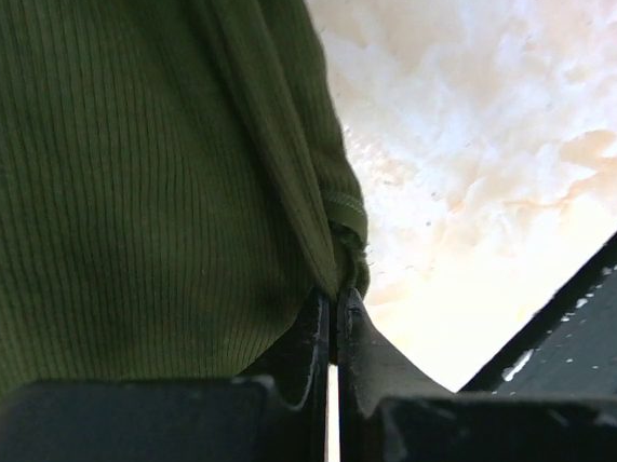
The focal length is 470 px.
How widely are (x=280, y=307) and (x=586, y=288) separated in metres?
0.139

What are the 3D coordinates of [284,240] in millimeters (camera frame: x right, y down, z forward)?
(-7, 3, 150)

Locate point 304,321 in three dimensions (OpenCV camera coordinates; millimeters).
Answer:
(-1, 21, 109)

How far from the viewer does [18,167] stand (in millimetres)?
120

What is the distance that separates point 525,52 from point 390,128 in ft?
0.201

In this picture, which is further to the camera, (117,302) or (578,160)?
(578,160)

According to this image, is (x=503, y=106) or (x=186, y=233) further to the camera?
(x=503, y=106)

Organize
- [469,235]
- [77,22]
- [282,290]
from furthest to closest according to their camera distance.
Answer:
[469,235] → [282,290] → [77,22]

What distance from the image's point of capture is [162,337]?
0.143 metres

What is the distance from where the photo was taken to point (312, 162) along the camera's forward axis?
0.480ft

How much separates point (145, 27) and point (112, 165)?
0.038 metres

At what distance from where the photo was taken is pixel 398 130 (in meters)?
0.156

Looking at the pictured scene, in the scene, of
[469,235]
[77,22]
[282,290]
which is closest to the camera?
[77,22]

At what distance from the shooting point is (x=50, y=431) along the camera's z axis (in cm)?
3.2

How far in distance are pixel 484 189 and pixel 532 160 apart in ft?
0.079

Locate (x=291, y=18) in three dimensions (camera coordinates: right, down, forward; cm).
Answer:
(-0.5, -6.2, 13.6)

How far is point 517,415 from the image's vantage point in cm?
3.1

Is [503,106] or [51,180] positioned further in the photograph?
[503,106]

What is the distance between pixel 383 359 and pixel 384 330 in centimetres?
8.9

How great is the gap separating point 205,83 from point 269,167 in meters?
0.030

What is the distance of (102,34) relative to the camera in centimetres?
12.1

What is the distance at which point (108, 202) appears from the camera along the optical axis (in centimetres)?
12.9

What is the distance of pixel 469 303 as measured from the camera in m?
0.181
